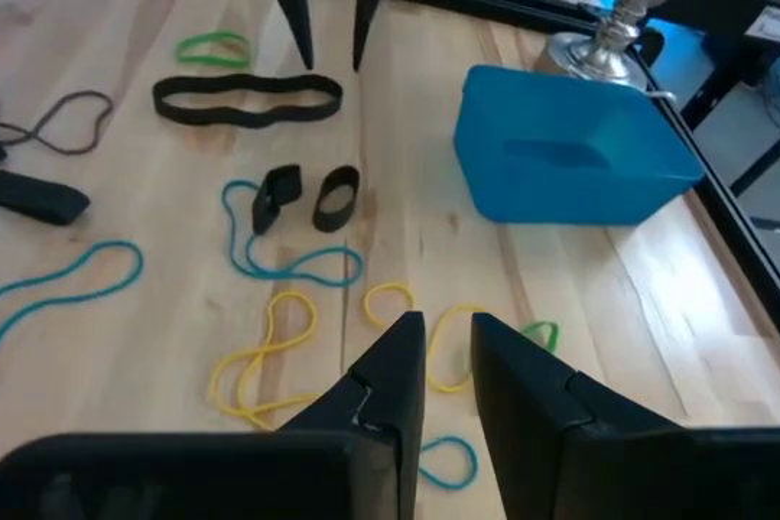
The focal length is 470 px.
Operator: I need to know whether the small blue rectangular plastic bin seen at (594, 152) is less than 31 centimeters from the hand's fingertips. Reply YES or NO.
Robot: NO
